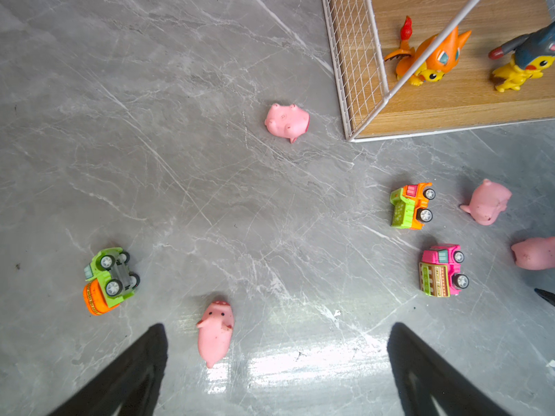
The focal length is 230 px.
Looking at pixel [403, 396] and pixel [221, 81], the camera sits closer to pixel [403, 396].
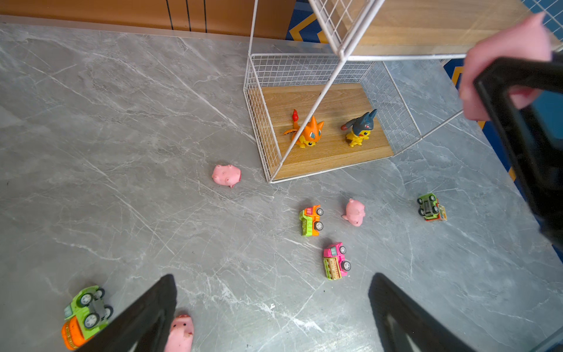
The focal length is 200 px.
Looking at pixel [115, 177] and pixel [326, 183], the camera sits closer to pixel [115, 177].
